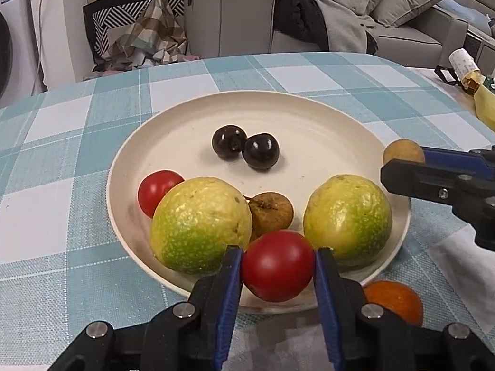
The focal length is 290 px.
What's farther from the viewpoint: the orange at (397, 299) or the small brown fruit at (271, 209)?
The small brown fruit.
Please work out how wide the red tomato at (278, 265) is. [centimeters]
~3.0 cm.
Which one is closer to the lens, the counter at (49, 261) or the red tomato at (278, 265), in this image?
The red tomato.
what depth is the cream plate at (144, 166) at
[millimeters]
~191 mm.
